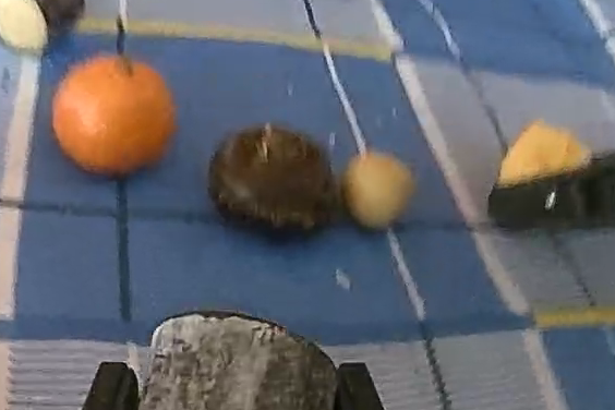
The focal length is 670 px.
Which of the two, the small pale fruit at [376, 180] or the dark wrinkled fruit at [274, 180], is physically smaller?
A. the dark wrinkled fruit B. the small pale fruit
Answer: B.
Which horizontal direction does the dark wrinkled fruit at [274, 180] take toward the small pale fruit at [376, 180] in this image, right or left?
A. right B. left
Answer: A.
